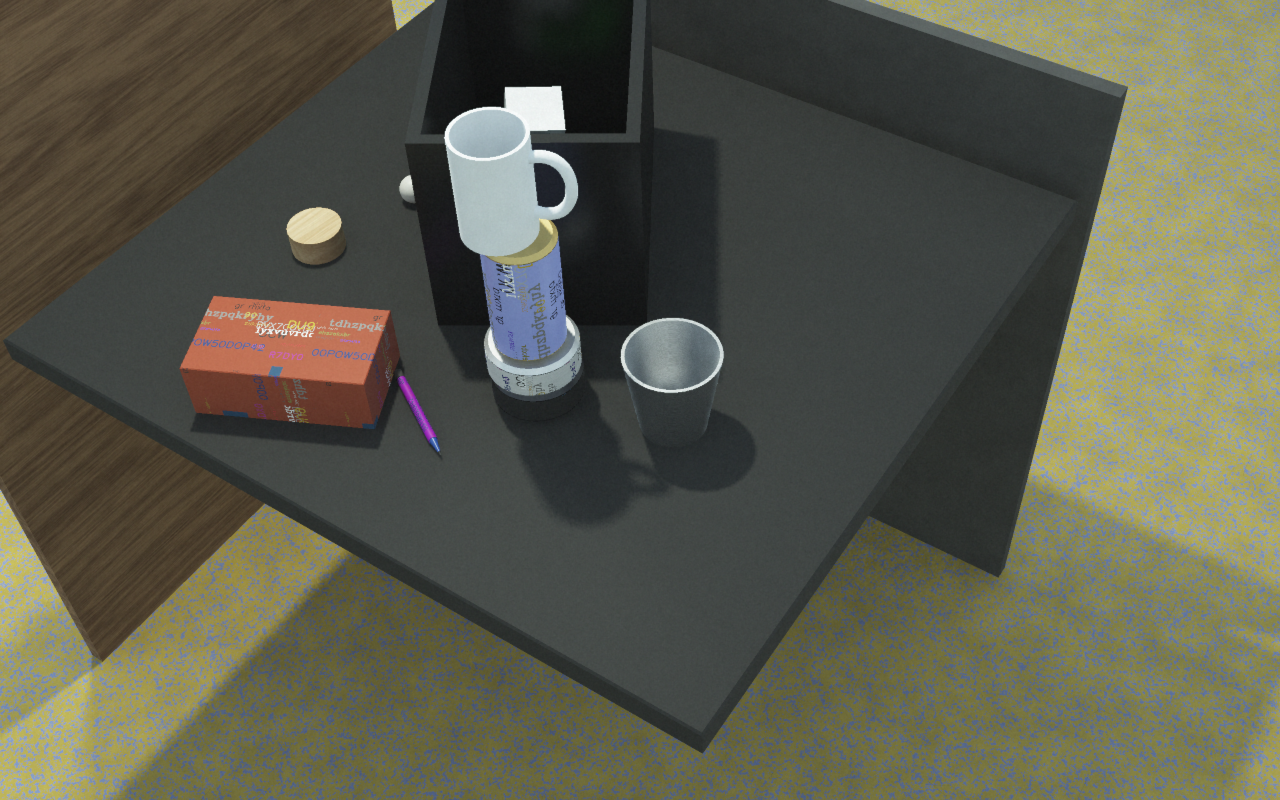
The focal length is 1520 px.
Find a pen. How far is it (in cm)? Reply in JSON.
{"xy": [416, 409], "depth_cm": 136.9}
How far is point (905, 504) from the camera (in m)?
2.075
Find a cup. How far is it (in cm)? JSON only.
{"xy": [672, 367], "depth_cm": 135.6}
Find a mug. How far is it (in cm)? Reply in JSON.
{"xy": [500, 181], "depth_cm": 117.4}
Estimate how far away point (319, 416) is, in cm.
136.2
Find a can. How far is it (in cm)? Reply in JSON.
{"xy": [527, 298], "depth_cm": 125.8}
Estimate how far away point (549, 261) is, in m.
1.244
